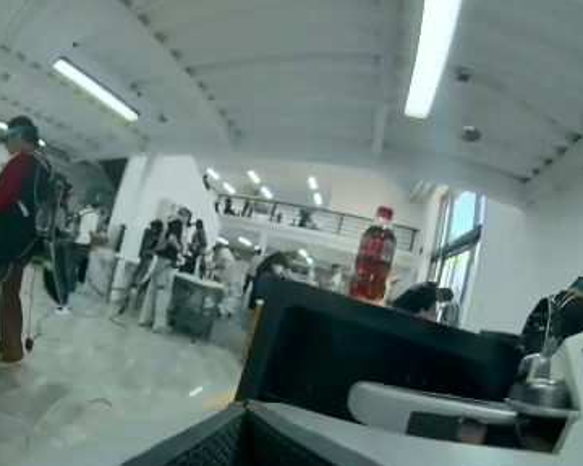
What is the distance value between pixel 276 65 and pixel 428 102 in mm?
1337

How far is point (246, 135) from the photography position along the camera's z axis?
3488mm

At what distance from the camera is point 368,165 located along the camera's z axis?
3096 millimetres

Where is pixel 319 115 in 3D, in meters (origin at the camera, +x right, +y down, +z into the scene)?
(0.352, -1.348, 2.817)

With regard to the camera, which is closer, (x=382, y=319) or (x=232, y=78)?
(x=382, y=319)

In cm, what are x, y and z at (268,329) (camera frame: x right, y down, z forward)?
(-3.1, 14.1, 33.9)

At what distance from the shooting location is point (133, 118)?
2.630 m

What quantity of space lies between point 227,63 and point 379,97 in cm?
144.5

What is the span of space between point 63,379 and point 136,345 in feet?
3.453

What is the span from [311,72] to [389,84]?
69.2 cm

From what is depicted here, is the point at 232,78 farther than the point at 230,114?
No

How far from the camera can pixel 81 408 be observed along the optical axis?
0.847 metres

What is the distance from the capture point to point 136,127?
3461 millimetres

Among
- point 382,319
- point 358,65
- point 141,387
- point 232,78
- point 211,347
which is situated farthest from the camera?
point 211,347

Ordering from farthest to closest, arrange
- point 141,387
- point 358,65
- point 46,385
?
point 358,65
point 141,387
point 46,385

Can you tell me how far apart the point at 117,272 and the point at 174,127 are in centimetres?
250.7

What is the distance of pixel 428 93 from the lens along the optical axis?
1.680 meters

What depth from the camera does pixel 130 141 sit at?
3.690 metres

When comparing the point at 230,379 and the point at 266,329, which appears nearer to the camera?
the point at 266,329

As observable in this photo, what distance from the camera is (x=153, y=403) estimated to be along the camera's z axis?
4.053 feet

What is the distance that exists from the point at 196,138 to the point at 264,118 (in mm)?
1300

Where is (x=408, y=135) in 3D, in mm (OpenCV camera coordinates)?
(1335, -1119, 2736)

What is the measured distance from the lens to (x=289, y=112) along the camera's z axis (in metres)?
2.854
